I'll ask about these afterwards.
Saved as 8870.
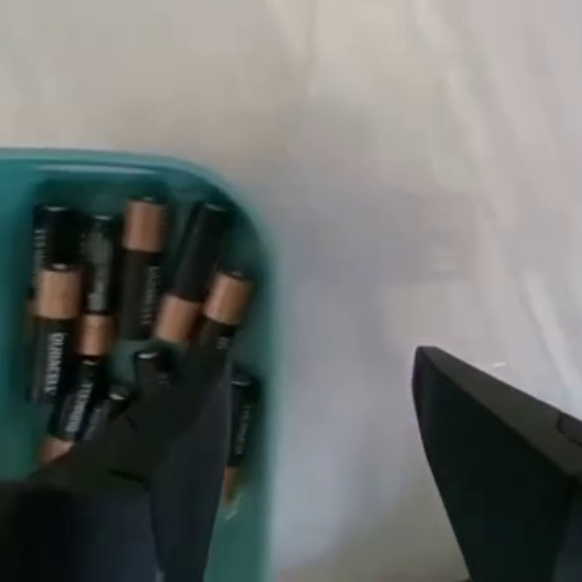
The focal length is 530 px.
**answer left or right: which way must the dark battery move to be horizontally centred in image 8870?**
right

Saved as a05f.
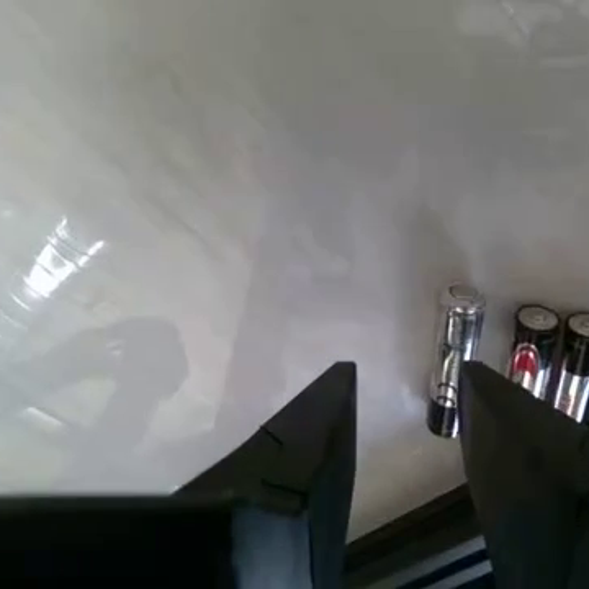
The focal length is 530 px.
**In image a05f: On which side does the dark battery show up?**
right

